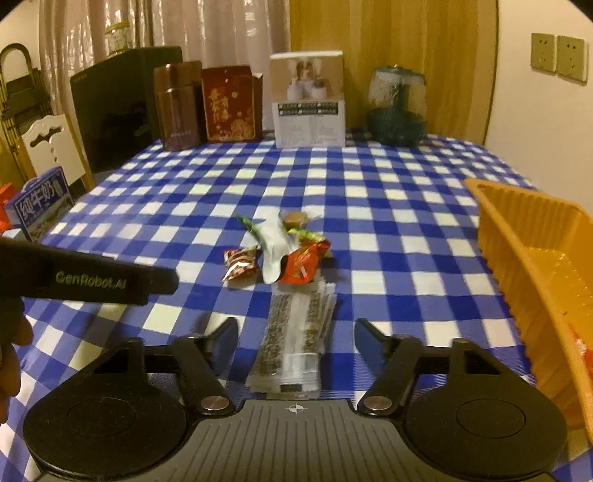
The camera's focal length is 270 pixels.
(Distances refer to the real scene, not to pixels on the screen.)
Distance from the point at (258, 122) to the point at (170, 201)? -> approx. 28.3 centimeters
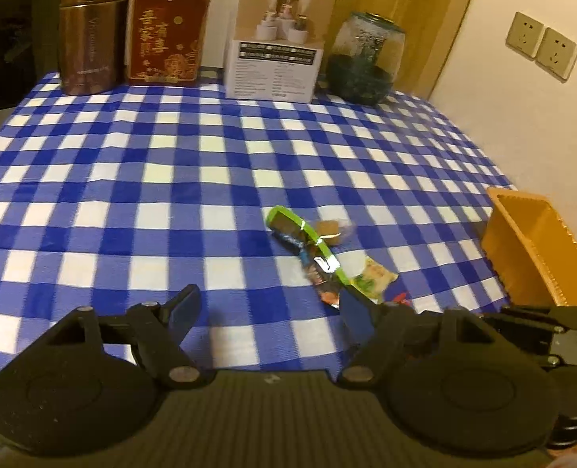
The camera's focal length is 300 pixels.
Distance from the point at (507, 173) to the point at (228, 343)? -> approx. 60.1 centimeters
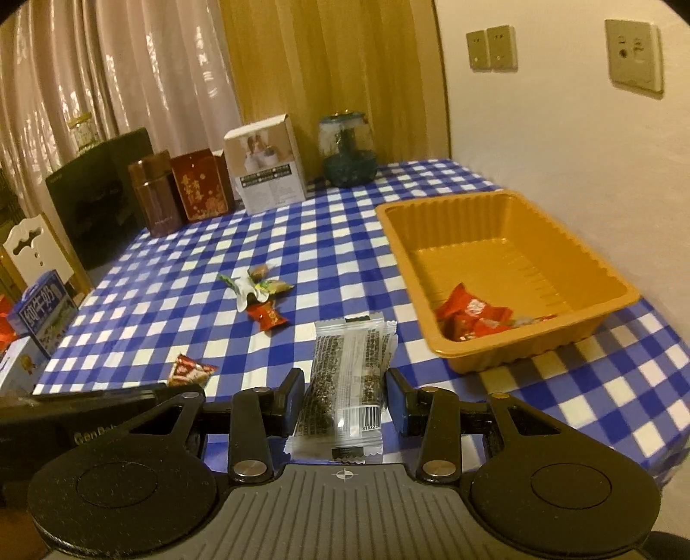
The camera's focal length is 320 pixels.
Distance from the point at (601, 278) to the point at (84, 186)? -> approx. 119.5 centimeters
